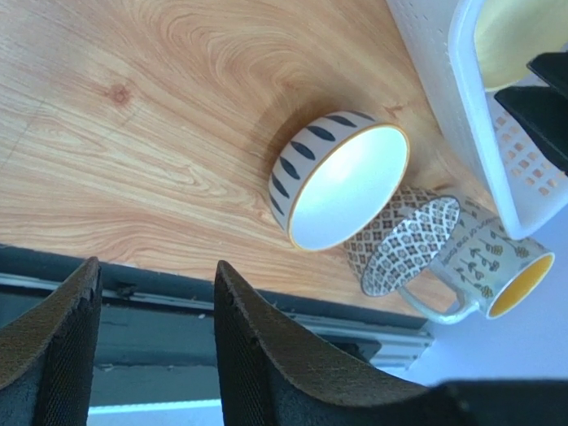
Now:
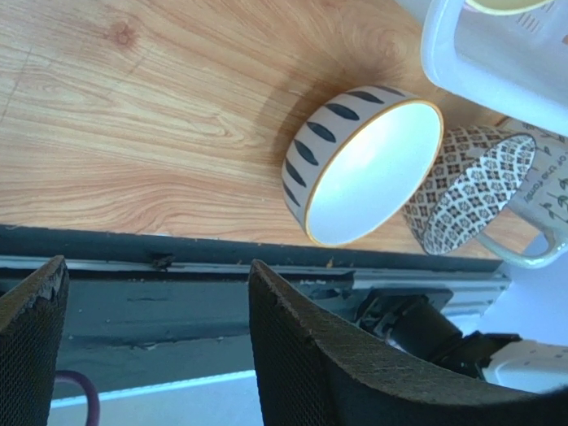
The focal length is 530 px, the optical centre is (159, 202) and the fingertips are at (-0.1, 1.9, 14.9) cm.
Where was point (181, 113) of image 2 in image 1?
[159, 162]
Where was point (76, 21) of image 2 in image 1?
[84, 80]
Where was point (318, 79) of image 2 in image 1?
[274, 144]
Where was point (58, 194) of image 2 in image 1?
[47, 221]
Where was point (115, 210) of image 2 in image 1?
[93, 239]
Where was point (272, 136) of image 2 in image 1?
[232, 189]
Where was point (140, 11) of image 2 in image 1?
[136, 77]
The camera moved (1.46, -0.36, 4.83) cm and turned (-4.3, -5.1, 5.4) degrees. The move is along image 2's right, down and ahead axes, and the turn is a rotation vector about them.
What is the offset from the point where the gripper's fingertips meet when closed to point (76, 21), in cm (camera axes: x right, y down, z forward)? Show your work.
Match in image 1: (84, 80)
Lens distortion: small
Without the rotation = (84, 80) rotated by (4.3, 5.1, -5.4) degrees = (117, 44)
Shift in x = 117 − 76 = 41 px
Pixels from centre = 117 − 159 = -42 px
Depth = (focal length × move right − pixels from centre × move ahead) / shift = (530 × 1.46 − (-42) × 4.83) / 41 = (773.8 − (-202.86)) / 41 = 976.66 / 41 = 23.8 cm
Right of the camera = (x − centre x) × depth / focal length = (76 − 159) × 23.8 / 530 = -3.7 cm
Down from the camera = (y − centre y) × depth / focal length = (21 − 202) × 23.8 / 530 = -8.1 cm
Offset = (right, down, depth) − fingertips = (-3.7, -8.1, 23.8) − (-0.1, 1.9, 14.9) = (-3.6, -10.0, 8.9) cm
Between the fingers? no
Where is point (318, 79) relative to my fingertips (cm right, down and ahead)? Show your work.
Match in image 1: (274, 144)
Lens distortion: small
Without the rotation = (274, 144) rotated by (4.3, 5.1, -5.4) degrees = (318, 88)
Shift in y = 88 − 79 = 9 px, too small to triangulate
Depth by eye ≈ 33.5 cm
Right of the camera = (x − centre x) × depth / focal length = (318 − 159) × 33.5 / 530 = 10.1 cm
Down from the camera = (y − centre y) × depth / focal length = (79 − 202) × 33.5 / 530 = -7.8 cm
Offset = (right, down, depth) − fingertips = (10.1, -7.8, 33.5) − (-0.1, 1.9, 14.9) = (10.2, -9.7, 18.6) cm
Between the fingers? no
